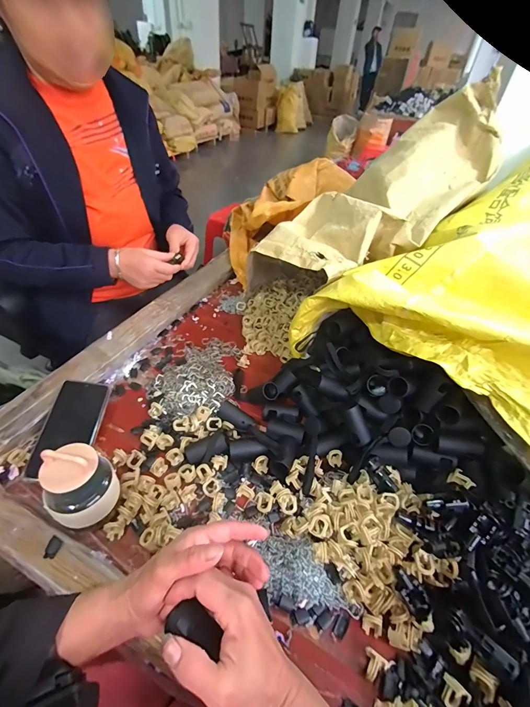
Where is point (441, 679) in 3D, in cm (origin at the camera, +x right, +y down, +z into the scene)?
(18.4, 34.0, 33.8)

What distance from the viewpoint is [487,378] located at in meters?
0.412

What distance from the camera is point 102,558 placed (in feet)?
1.322

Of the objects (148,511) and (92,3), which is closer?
(148,511)

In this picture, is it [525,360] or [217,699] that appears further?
[525,360]

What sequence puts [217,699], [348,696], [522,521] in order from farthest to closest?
[522,521] → [348,696] → [217,699]

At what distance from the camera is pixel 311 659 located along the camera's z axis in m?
0.351

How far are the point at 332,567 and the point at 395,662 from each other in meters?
0.106

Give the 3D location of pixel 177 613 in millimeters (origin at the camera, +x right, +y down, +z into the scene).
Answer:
(-72, 213, 266)

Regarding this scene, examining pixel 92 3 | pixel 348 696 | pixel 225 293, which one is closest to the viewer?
pixel 348 696

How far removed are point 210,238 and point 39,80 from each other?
1.201 m

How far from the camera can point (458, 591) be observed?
0.375 meters

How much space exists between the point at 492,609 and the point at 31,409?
666 mm

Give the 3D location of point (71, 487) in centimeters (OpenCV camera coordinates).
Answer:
(-21.6, 14.9, 36.1)

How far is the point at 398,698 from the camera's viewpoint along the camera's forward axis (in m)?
0.331

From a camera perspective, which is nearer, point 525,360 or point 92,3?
point 525,360

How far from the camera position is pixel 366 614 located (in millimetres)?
376

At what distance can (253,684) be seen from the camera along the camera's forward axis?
228mm

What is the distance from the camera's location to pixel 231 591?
25.5 cm

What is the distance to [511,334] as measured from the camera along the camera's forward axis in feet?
1.330

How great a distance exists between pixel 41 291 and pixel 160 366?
31.5 cm

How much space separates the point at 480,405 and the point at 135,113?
0.848 m

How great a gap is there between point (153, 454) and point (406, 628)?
1.295 ft
